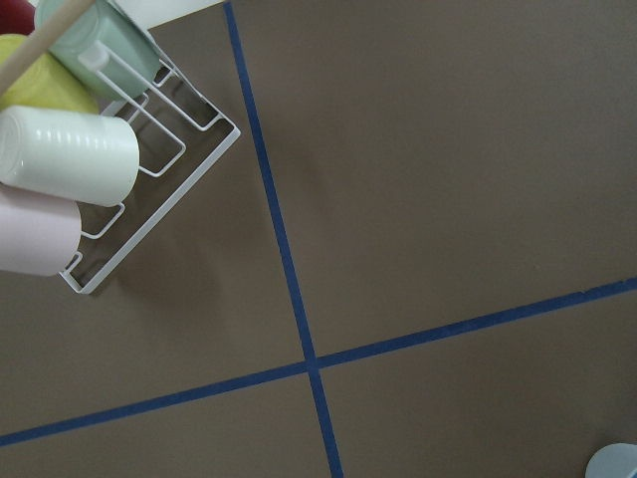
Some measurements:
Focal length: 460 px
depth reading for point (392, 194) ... 423 mm
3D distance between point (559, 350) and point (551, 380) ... 25 mm
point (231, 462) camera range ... 404 mm
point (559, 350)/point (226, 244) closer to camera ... point (559, 350)
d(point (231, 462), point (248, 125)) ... 314 mm
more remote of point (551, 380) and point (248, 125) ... point (248, 125)
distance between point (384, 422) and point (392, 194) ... 198 mm
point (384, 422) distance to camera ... 387 mm
